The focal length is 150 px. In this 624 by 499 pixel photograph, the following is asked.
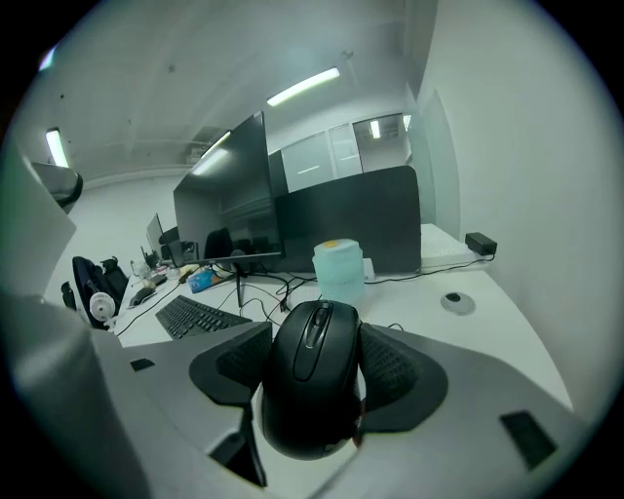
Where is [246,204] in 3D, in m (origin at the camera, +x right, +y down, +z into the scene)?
(-0.180, -0.119, 0.352)

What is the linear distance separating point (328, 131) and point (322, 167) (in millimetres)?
817

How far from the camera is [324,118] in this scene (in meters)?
2.607

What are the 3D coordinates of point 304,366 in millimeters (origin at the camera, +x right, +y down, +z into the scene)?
(-7, 70, 76)

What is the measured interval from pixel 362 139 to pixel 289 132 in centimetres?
173.5

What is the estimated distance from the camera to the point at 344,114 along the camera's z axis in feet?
8.006

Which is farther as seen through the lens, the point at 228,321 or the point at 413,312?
the point at 228,321

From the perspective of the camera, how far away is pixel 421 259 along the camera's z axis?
360mm

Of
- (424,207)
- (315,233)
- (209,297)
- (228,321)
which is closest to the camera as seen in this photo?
(228,321)

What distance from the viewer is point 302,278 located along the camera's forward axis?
46.9 centimetres

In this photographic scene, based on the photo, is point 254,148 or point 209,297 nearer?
point 254,148

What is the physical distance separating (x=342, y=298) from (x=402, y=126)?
3788 millimetres

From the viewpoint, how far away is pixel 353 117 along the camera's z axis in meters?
2.407

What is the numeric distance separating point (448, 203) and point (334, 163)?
7.499 ft

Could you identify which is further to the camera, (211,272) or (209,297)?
(211,272)

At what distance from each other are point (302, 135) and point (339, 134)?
0.872 metres

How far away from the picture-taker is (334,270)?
0.717ft

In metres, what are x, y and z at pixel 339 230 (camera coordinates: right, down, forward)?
(0.060, -0.051, 0.372)

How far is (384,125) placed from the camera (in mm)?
2371

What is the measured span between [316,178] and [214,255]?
317.5 centimetres

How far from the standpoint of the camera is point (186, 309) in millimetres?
343

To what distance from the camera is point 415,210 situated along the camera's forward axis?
289 mm

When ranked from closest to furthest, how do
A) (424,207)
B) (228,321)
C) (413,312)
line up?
(413,312)
(228,321)
(424,207)
